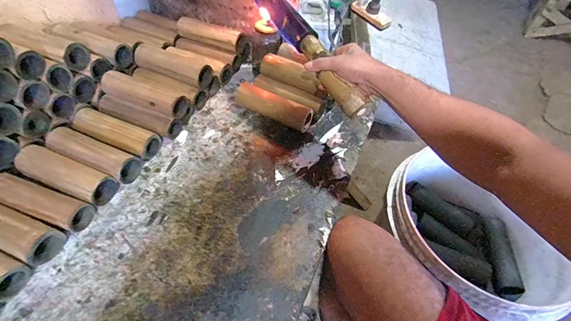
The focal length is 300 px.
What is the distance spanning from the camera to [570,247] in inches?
11.38

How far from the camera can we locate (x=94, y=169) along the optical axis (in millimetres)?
531

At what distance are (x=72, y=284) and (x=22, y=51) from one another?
0.401m

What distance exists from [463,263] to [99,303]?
0.792m

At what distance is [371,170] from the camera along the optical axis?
1177 millimetres

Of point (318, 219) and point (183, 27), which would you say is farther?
point (183, 27)

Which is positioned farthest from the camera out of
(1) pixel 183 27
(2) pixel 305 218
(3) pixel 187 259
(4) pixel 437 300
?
(1) pixel 183 27

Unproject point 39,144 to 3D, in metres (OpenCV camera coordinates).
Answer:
(-0.463, -0.031, 0.568)

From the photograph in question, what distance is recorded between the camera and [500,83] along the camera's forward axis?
1279mm

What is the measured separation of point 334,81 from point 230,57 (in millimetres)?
359

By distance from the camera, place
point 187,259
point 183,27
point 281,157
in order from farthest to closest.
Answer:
1. point 183,27
2. point 281,157
3. point 187,259

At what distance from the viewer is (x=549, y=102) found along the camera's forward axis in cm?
118.9

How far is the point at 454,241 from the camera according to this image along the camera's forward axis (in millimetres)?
786

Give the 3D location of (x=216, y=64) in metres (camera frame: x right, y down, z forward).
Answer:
(-0.167, -0.233, 0.734)

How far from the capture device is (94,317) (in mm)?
422

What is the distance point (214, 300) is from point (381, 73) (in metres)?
0.428

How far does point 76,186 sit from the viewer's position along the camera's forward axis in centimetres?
50.3

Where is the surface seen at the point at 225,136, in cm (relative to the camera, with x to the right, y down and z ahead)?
(-13.2, -5.4, 66.9)

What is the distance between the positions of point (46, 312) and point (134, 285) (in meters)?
0.115

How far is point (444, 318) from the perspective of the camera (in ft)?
1.360

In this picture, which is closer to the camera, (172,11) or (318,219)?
(318,219)

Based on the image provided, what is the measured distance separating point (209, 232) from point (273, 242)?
0.361ft

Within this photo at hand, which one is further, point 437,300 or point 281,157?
point 281,157
